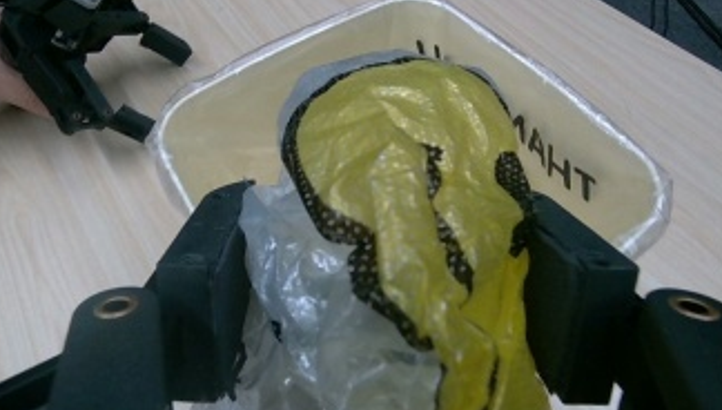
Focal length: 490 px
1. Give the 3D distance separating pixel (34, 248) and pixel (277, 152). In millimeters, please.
201
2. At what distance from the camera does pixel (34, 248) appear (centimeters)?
32
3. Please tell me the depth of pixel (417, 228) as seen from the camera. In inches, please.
3
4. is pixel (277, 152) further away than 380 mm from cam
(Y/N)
N
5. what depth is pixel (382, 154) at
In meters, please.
0.08
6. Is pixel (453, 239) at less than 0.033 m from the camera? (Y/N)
N
